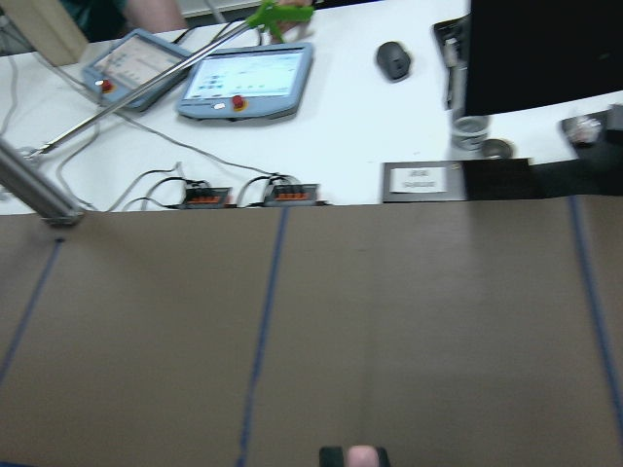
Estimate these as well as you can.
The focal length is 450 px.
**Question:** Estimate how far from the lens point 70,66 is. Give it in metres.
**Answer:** 1.293

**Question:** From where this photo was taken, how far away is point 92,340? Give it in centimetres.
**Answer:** 65.0

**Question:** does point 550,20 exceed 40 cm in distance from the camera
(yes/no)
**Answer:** Yes.

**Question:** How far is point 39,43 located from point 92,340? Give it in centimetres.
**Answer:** 99.5

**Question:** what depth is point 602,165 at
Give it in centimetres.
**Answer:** 69.9

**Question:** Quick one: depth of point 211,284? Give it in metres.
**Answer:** 0.654

